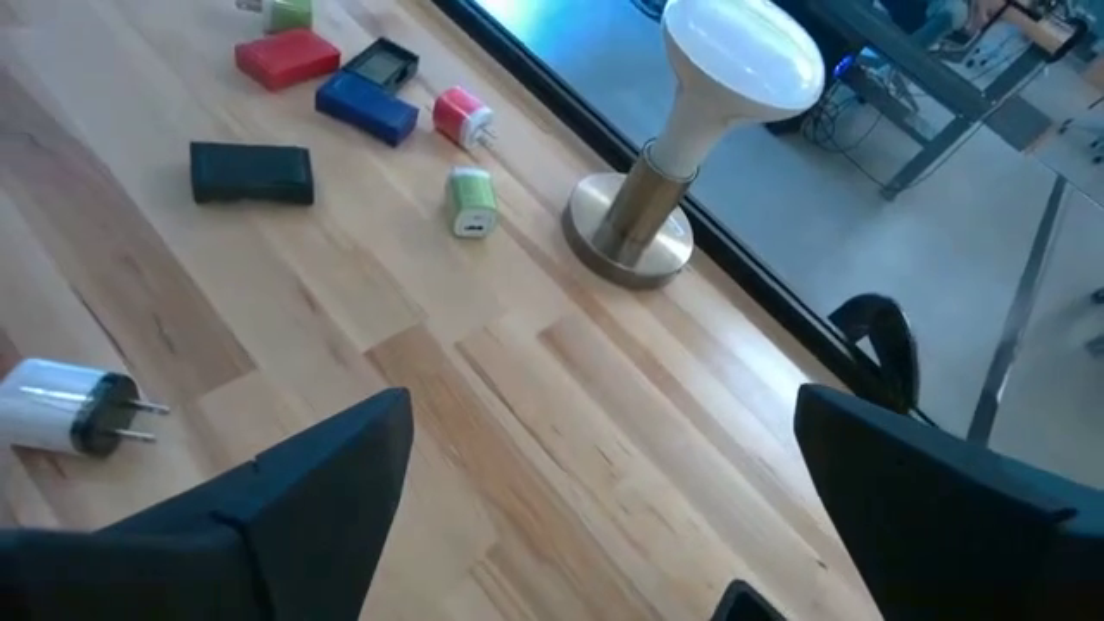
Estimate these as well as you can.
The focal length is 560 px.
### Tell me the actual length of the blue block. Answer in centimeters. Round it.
6cm

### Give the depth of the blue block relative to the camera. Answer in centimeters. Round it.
38cm

